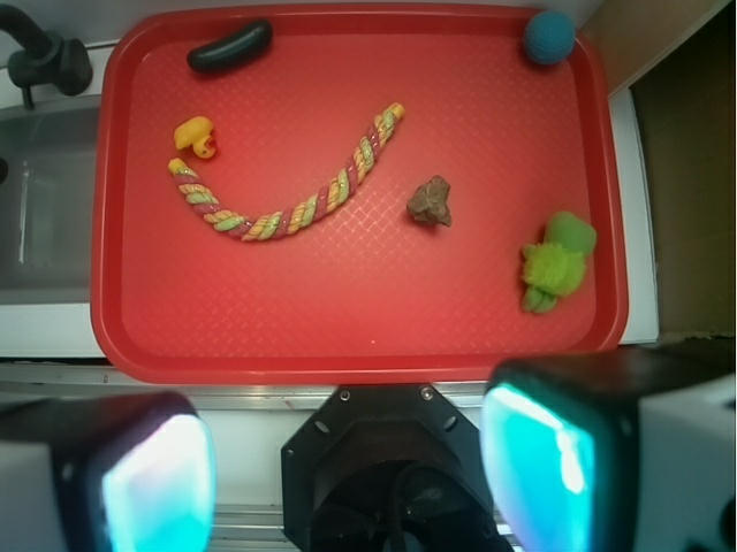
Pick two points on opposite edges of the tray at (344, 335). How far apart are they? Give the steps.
Real span ≈ 39.3 cm
Edge pixels: (97, 194), (617, 194)
Apparent span = 617 - 97 = 520 px
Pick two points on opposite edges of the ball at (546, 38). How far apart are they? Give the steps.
Real span ≈ 3.8 cm
Edge pixels: (523, 38), (575, 38)
Apparent span = 575 - 523 = 52 px
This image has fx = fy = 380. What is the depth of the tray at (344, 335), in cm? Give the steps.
Depth = focal length * real span / apparent span = 380 * 39.3 / 520 = 28.7 cm
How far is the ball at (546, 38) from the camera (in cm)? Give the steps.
Depth = focal length * real span / apparent span = 380 * 3.8 / 52 = 27.8 cm
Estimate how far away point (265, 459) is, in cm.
28.0
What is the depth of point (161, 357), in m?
0.28
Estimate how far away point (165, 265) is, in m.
0.28
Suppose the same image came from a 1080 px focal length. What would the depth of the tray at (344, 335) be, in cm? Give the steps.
Depth = focal length * real span / apparent span = 1080 * 39.3 / 520 = 81.6 cm
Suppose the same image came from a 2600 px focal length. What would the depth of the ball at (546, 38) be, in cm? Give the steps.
Depth = focal length * real span / apparent span = 2600 * 3.8 / 52 = 190.0 cm
